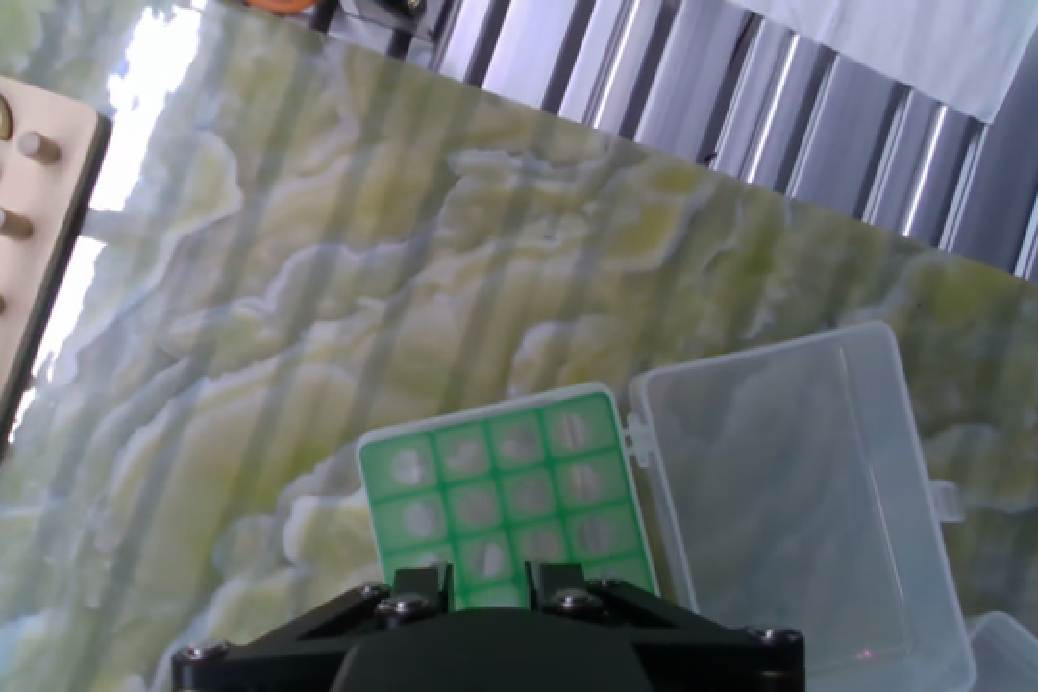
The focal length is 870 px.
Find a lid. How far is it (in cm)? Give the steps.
Location: (783, 460)
Opposite edges: (669, 563), (929, 500)
Size in the image = √((929 - 669)² + (563 - 500)²) = 268 px
True size ≈ 11.6 cm
Distance = focal length × true size / size in the image = 870 × 11.6 / 268 = 37.7 cm
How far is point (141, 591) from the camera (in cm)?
40.7
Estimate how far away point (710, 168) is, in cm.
42.4
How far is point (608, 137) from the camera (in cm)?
42.4
